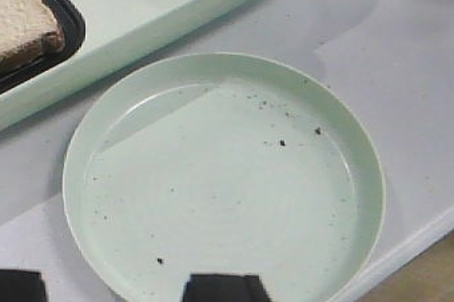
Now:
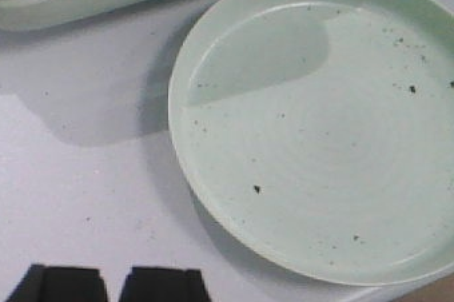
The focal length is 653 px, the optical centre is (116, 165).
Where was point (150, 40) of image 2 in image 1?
[46, 148]
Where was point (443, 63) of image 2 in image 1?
[305, 115]
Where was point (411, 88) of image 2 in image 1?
[281, 142]
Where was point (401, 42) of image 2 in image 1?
[264, 104]
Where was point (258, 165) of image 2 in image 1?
[157, 238]
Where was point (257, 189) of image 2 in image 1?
[160, 261]
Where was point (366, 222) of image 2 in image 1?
[263, 270]
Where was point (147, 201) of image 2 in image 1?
[63, 293]
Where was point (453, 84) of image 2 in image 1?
[317, 131]
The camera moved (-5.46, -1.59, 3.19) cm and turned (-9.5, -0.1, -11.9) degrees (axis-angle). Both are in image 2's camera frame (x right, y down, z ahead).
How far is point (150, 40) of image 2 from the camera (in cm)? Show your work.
Match in image 1: (46, 148)
Lens distortion: small
Corrected for the turn = (46, 148) rotated by (9.5, 0.1, 11.9) degrees = (62, 25)
Parallax in x = 62 − 150 = -88 px
Pixels from centre = 62 − 116 = -54 px
Depth = (focal length × move right − pixels from centre × move ahead) ÷ parallax = (653 × (-5.46) − (-54) × 3.19) ÷ (-88) = (-3565.38 − (-172.26)) ÷ (-88) = -3393.12 ÷ (-88) = 38.6 cm
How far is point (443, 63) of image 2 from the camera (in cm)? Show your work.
Match in image 1: (305, 115)
Lens distortion: small
Corrected for the turn = (305, 115) rotated by (9.5, 0.1, 11.9) degrees = (328, 46)
Parallax in x = 328 − 443 = -115 px
Pixels from centre = 328 − 116 = 212 px
Depth = (focal length × move right − pixels from centre × move ahead) ÷ parallax = (653 × (-5.46) − 212 × 3.19) ÷ (-115) = (-3565.38 − 676.28) ÷ (-115) = -4241.66 ÷ (-115) = 36.9 cm
